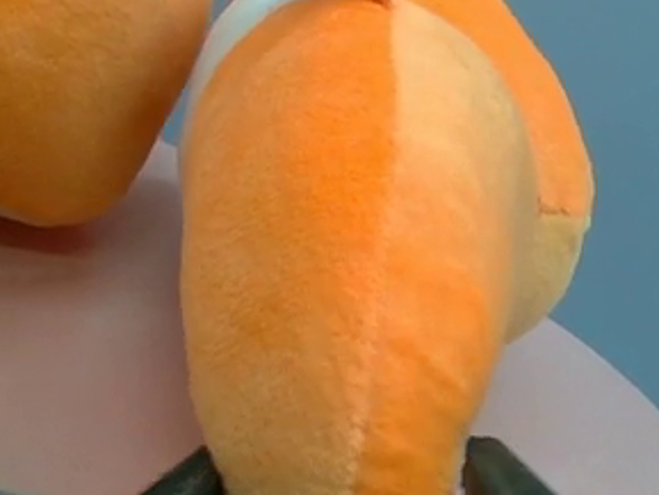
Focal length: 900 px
Input: the depth at the spot at (605, 195)? Roughly is fine.
Output: ~52cm
Input: What is the distance between the camera and the spot at (518, 414)? Roughly is fine.
Output: ~28cm
Input: Which is closer to where the photo was taken from, the spot at (313, 55) or the spot at (263, 450)?
Output: the spot at (263, 450)
Input: Depth to the spot at (156, 115), please. Roughly is fine.
Output: ~23cm
